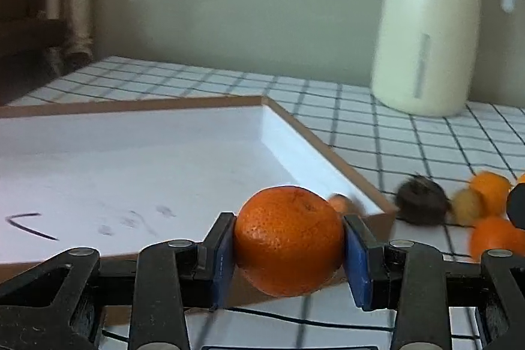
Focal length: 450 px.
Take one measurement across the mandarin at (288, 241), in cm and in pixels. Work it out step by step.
Real size: about 3.4 cm
Opposite edges: (286, 297), (291, 185)
Apparent size = sqrt((291 - 286)^2 + (297 - 185)^2) = 112 px
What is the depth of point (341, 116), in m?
0.53
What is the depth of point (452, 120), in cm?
55.3
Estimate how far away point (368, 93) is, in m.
0.64
